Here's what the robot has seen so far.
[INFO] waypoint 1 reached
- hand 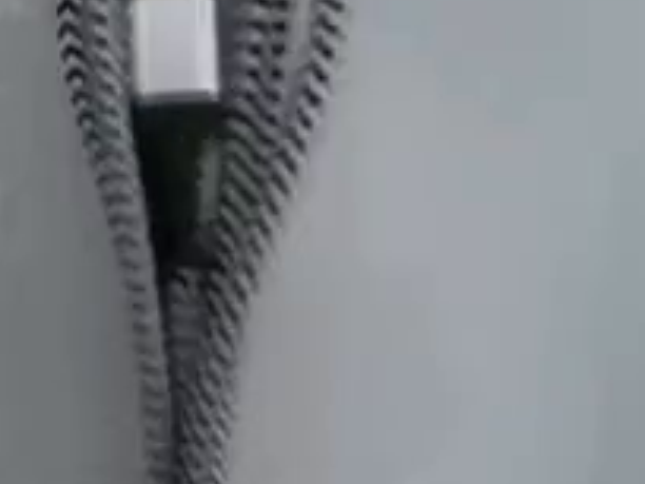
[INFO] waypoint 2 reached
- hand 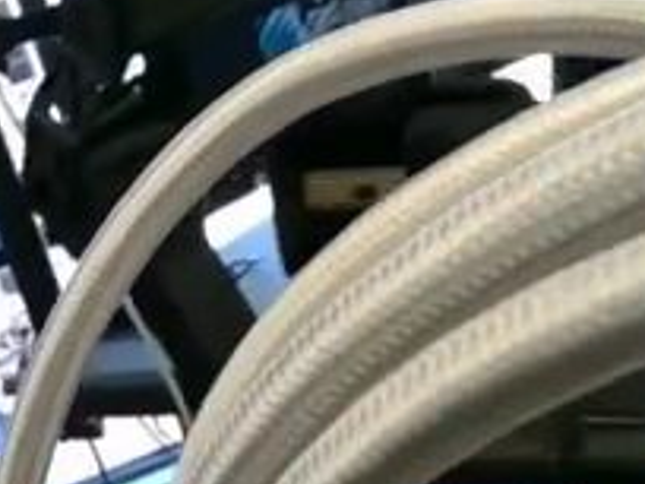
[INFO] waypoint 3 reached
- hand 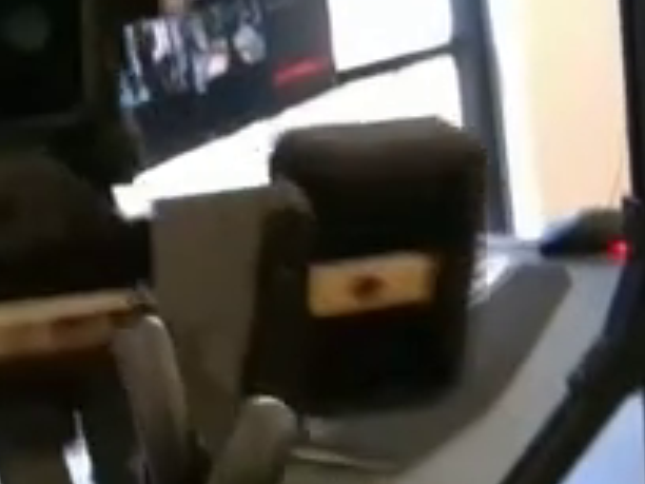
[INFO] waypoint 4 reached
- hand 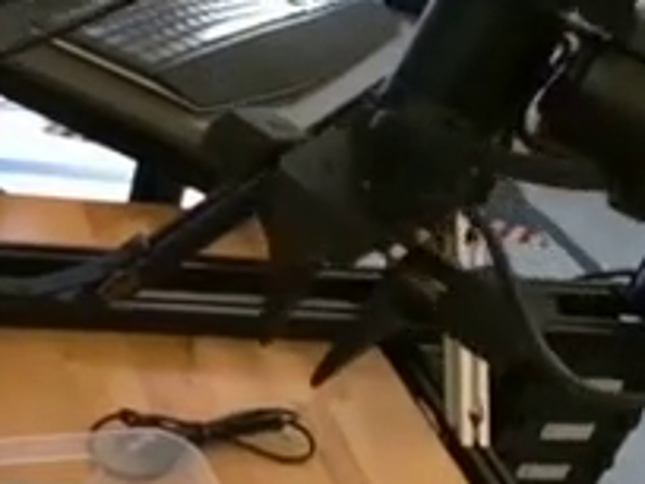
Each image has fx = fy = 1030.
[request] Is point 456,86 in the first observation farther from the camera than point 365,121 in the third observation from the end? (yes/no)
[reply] No.
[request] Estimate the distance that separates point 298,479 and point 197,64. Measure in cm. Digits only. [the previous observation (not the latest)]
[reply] 49.6
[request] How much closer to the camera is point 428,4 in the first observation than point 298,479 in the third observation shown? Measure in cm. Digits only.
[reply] 66.7
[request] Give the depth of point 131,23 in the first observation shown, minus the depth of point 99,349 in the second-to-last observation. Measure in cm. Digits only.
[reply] -9.3
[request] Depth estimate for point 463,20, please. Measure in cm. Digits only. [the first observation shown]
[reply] 13.5
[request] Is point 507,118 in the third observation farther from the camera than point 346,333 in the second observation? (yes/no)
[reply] Yes.
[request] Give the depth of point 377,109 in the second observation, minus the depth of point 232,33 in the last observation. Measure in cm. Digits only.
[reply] -67.9
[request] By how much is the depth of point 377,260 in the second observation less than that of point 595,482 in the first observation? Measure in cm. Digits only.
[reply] 6.6
